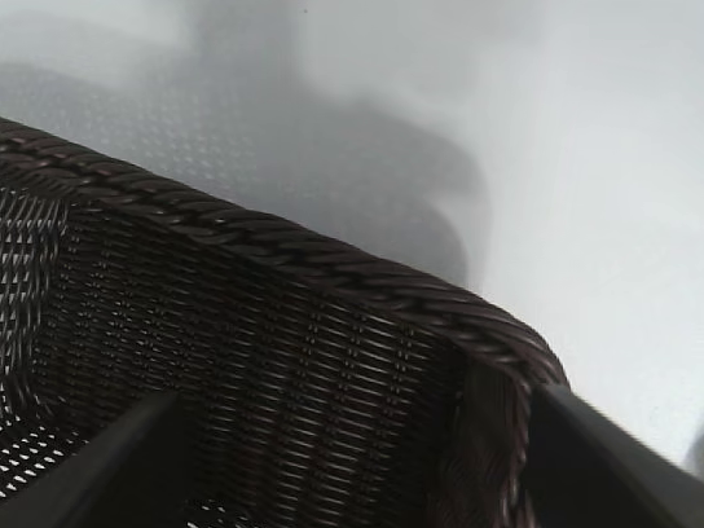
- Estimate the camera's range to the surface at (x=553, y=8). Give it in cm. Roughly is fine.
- About 29 cm.
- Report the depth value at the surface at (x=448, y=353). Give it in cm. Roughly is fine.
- Around 30 cm.
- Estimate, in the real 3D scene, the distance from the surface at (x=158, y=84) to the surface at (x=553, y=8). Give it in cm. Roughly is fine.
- 19 cm or so.
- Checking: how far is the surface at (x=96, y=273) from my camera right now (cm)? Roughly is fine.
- It's about 34 cm away.
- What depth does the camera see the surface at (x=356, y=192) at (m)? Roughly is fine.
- 0.31 m from the camera.
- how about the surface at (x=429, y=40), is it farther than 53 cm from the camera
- No.
